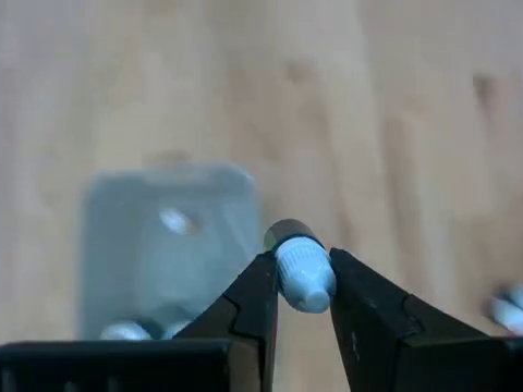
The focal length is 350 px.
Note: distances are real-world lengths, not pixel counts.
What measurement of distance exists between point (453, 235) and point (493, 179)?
0.062 metres

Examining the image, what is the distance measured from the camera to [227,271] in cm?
32.8

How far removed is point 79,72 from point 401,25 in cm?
33.7

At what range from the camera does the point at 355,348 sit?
79 millimetres

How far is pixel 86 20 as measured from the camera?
391 millimetres

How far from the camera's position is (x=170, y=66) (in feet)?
1.207

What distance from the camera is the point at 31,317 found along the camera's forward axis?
0.348 metres

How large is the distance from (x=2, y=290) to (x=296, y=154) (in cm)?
32.6

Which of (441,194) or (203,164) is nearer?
(441,194)

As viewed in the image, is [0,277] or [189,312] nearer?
[189,312]

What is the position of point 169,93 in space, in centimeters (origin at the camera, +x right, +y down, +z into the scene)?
(-9.4, -10.5, 36.4)

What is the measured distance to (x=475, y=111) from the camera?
0.319 m

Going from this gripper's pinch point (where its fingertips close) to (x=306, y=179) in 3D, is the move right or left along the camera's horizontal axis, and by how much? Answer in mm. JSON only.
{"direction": "right", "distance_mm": 31}

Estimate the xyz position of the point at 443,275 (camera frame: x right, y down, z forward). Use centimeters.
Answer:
(15.9, 7.0, 30.3)

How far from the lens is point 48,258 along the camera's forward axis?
0.355 m

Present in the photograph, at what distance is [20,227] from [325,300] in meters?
0.384

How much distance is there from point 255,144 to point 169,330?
0.597 feet

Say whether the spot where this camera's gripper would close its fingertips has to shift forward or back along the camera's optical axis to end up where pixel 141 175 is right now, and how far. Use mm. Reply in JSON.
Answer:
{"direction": "forward", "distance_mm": 171}

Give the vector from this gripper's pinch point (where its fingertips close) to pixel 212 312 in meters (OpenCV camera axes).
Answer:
(-0.021, 0.002, -0.042)

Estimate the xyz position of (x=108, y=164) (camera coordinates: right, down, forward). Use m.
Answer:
(-0.156, -0.033, 0.361)

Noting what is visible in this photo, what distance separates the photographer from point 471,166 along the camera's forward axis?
31.3 cm

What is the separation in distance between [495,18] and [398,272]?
25.8 cm

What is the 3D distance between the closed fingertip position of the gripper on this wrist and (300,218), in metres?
0.219

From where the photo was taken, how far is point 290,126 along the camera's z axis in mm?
341

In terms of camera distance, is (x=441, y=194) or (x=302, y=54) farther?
(x=302, y=54)
